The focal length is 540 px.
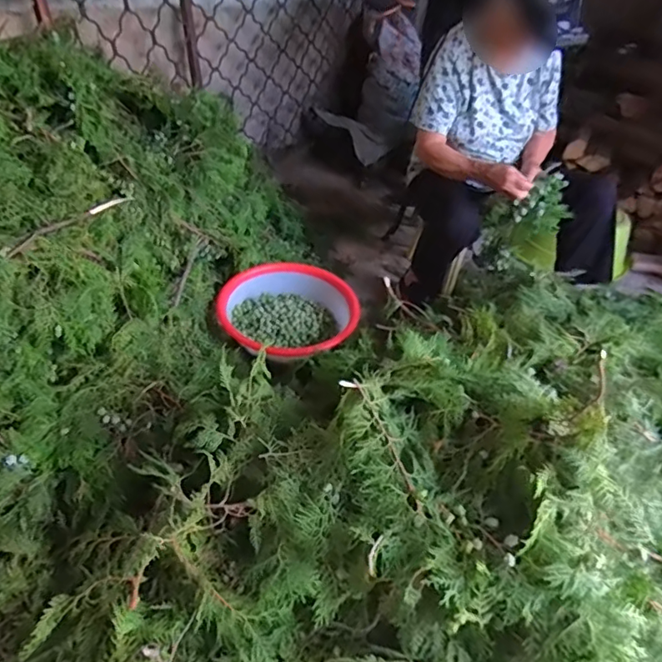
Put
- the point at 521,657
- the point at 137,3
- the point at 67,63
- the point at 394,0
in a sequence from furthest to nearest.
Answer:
the point at 394,0 → the point at 137,3 → the point at 67,63 → the point at 521,657

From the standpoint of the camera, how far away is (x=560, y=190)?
1395 millimetres

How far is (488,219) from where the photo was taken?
143.1cm

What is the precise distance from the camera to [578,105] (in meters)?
2.32

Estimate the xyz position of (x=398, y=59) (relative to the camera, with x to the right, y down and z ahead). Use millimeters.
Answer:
(318, -1277, 2561)

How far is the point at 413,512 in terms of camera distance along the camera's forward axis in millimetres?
679

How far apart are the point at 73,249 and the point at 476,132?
1075mm

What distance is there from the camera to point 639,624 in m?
0.62

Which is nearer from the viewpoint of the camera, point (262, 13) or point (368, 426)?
point (368, 426)

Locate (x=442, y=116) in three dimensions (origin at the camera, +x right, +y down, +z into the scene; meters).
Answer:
(0.299, -0.578, 1.468)

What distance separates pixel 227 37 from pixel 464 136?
3.390 feet

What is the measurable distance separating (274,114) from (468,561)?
6.913 ft

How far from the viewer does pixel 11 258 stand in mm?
924

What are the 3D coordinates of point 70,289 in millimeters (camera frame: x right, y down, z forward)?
(-507, -80, 1026)

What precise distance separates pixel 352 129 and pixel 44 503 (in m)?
1.87

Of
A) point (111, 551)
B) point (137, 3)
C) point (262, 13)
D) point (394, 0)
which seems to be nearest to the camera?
point (111, 551)

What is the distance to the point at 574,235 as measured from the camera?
1492mm

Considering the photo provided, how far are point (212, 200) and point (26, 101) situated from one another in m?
0.47

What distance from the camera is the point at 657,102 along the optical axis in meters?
2.20

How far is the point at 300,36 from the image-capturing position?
230.0 cm

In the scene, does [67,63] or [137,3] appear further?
[137,3]

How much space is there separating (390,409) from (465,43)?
1065mm

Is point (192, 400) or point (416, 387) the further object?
point (192, 400)
